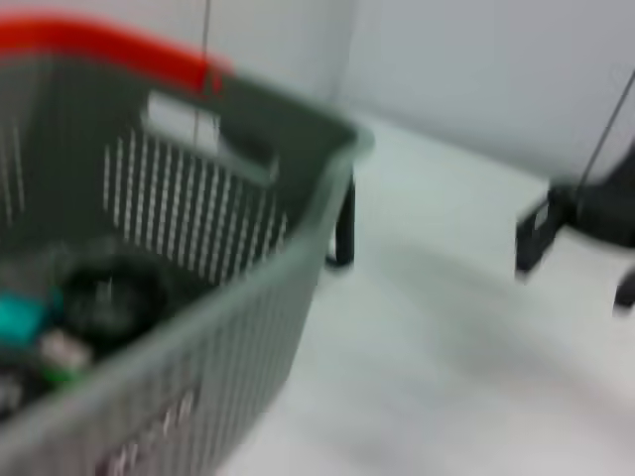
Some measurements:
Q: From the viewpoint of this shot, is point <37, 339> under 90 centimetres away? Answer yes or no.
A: Yes
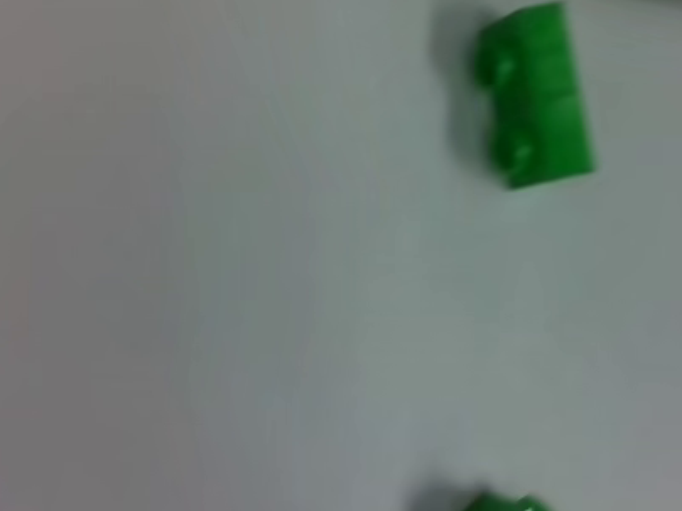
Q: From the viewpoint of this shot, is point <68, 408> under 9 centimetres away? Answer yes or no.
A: No
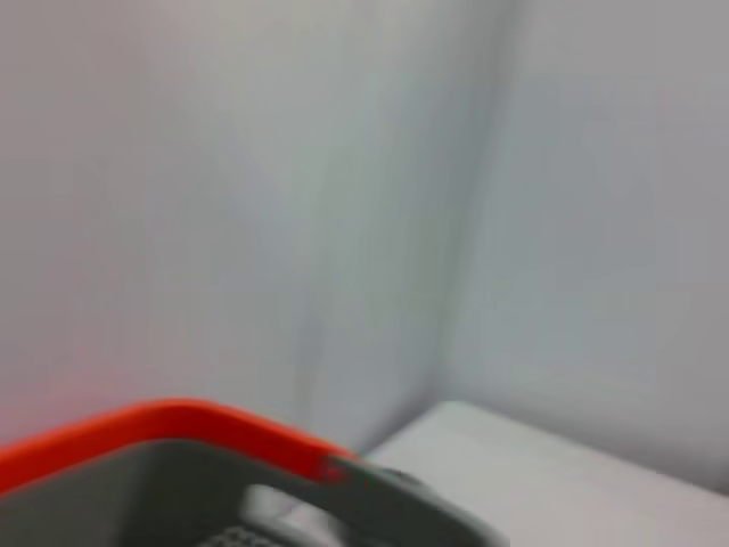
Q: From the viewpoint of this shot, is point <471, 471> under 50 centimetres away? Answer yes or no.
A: No
